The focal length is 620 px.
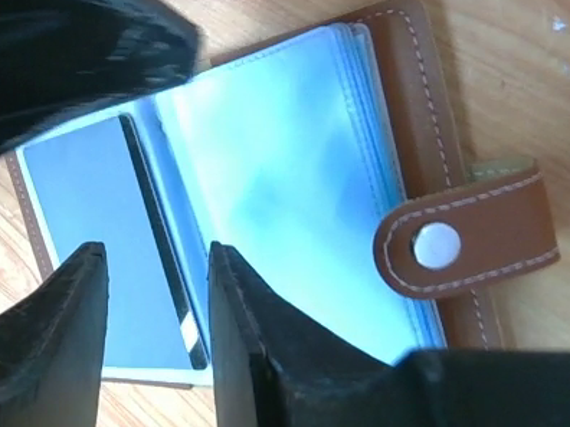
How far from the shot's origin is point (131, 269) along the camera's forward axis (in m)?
0.200

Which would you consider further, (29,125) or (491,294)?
(491,294)

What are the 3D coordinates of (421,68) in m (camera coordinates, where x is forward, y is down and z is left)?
(0.152, -0.034, -0.031)

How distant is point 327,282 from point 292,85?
5.2 centimetres

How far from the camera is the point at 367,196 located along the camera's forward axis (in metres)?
0.155

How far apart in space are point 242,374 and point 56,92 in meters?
0.060

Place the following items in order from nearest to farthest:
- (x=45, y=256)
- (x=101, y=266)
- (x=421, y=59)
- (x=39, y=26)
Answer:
(x=39, y=26) < (x=101, y=266) < (x=421, y=59) < (x=45, y=256)

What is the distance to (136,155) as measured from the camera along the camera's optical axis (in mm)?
185

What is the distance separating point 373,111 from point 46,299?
87mm

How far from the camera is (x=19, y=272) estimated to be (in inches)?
9.71

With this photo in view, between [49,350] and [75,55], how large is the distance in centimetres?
5.1

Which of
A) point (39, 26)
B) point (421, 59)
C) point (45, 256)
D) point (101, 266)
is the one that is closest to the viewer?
point (39, 26)

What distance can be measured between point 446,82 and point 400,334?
0.062 m

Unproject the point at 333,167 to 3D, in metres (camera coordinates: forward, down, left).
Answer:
(0.157, -0.011, -0.011)

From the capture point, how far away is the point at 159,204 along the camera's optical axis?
0.187 m

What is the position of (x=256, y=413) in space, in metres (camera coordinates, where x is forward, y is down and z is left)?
(0.068, 0.021, 0.003)

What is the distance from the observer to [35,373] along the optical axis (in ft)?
0.222

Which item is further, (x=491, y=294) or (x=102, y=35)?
(x=491, y=294)

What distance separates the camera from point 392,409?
0.040 meters

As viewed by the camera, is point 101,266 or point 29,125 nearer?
point 29,125

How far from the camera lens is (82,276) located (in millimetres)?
110

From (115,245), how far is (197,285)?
33mm

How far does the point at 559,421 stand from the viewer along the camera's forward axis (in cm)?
3.6
